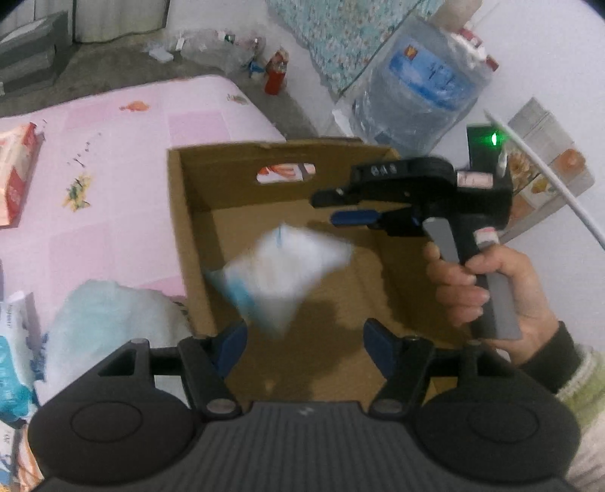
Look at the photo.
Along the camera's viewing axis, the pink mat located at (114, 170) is 13 inches out.
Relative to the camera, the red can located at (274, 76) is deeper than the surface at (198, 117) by 35 inches.
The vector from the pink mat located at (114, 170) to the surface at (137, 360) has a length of 14 inches.
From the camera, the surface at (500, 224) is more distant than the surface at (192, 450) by 7 inches.
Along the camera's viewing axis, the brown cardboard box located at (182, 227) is 8 inches out.
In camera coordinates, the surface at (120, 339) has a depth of 6 inches.
